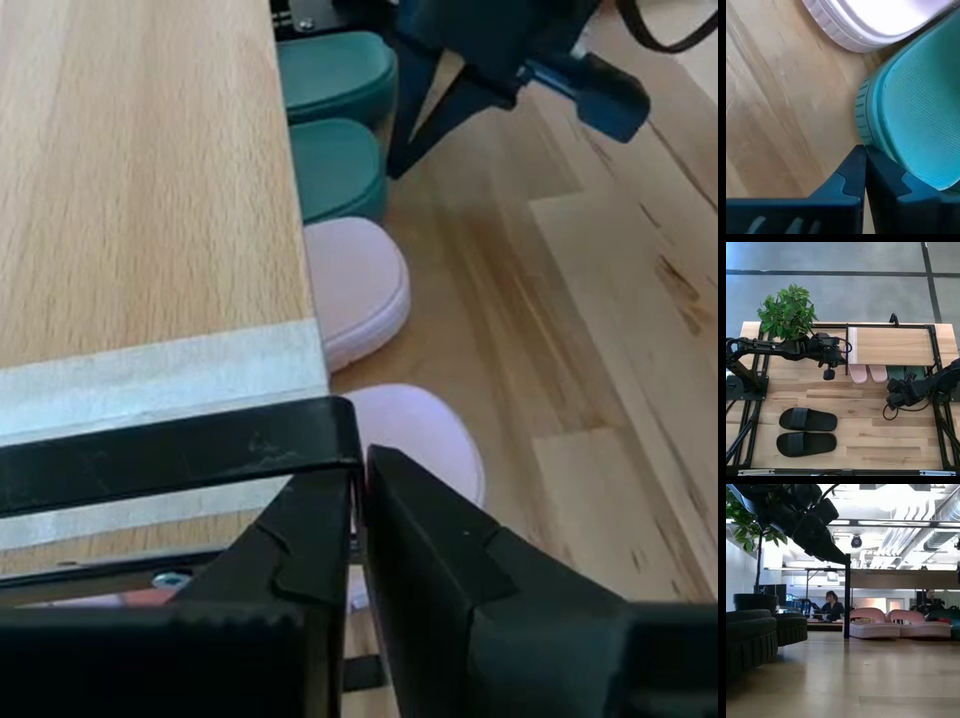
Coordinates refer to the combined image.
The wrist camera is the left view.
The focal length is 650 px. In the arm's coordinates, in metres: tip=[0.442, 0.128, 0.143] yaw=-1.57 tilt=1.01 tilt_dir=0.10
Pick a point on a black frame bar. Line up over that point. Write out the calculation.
Black frame bar: pixel (64, 469)
Going straight down, the gripper lands at: (404, 676)
Offset right in the picture ≈ -0.051 m
Offset up in the picture ≈ 0.001 m
Picture right, in the arm's axes = (cos(yaw), sin(yaw)) = (cos(-1.57), sin(-1.57)) = (0.001, -1.000)
Picture up, in the arm's axes = (-sin(yaw), cos(yaw)) = (1.000, 0.001)
Move = offset right × picture right + offset up × picture up = -0.051 × (0.001, -1.000) + 0.001 × (1.000, 0.001) = (0.001, 0.051) m
Target = tip + move = (0.442, 0.128) + (0.001, 0.051) = (0.443, 0.179) m
Distance to move = √(0.001² + 0.051²) = 0.051 m
Lined up already (within 0.02 m)? 0.051 ≥ 0.02, so no
